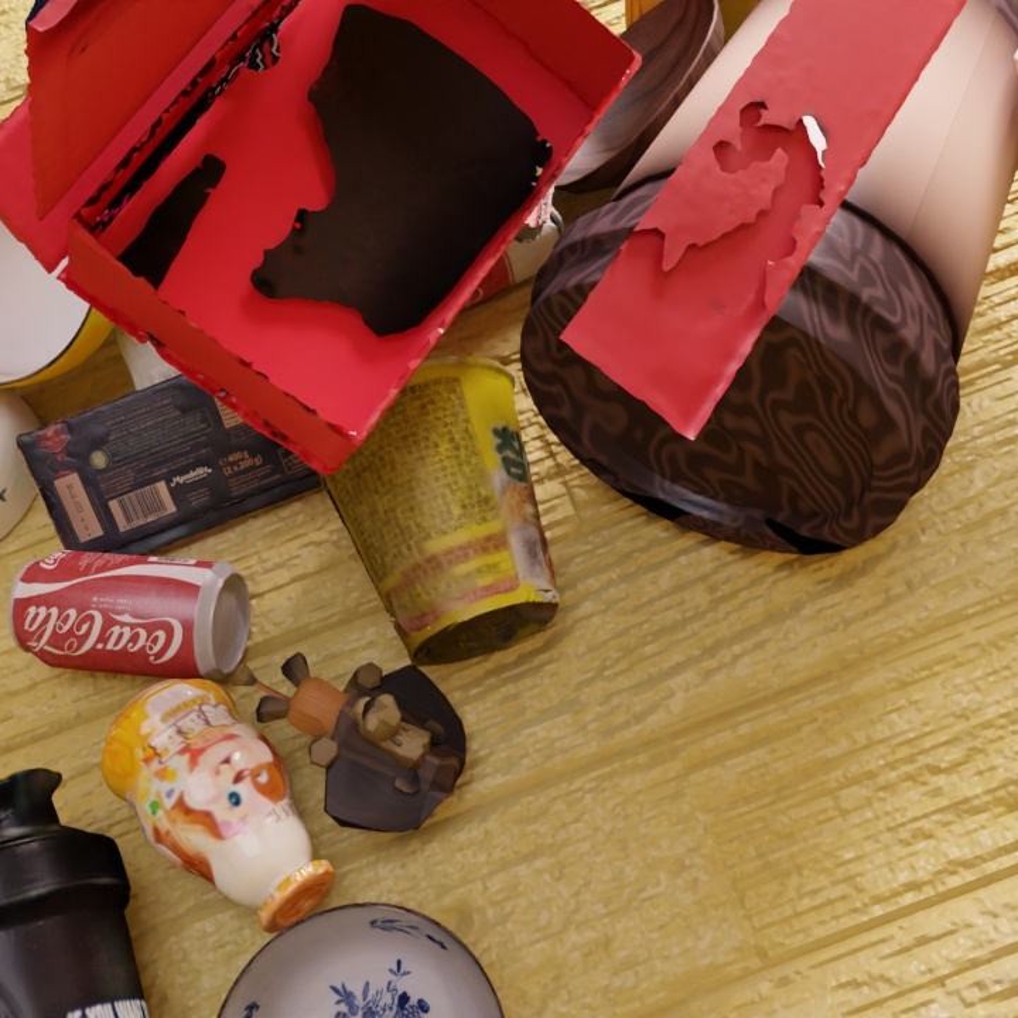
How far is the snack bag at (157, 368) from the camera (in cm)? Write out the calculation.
Edges: (128, 371), (560, 235)
Physical size ≈ 22.7 cm
Size in pixels = √((560 − 128)² + (371 − 235)²) = 453 px
Focal length ≈ 1300 px
Depth = focal length × physical size ÷ size in pixels = 1300 × 22.7 ÷ 453 = 65.1 cm
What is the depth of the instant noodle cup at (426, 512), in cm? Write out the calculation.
Edges: (420, 366), (483, 655)
Physical size ≈ 12.7 cm
Size in pixels = √((483 − 420)² + (655 − 366)²) = 296 px
Depth = focal length × physical size ÷ size in pixels = 1300 × 12.7 ÷ 296 = 55.8 cm
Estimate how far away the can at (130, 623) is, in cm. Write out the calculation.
Edges: (9, 605), (249, 624)
Physical size ≈ 10.8 cm
Size in pixels = √((249 − 9)² + (624 − 605)²) = 241 px
Depth = focal length × physical size ÷ size in pixels = 1300 × 10.8 ÷ 241 = 58.3 cm
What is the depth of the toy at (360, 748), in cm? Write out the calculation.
Edges: (256, 720), (461, 720)
Physical size ≈ 8.4 cm
Size in pixels = 461 − 256 = 205 px
Depth = focal length × physical size ÷ size in pixels = 1300 × 8.4 ÷ 205 = 53.3 cm
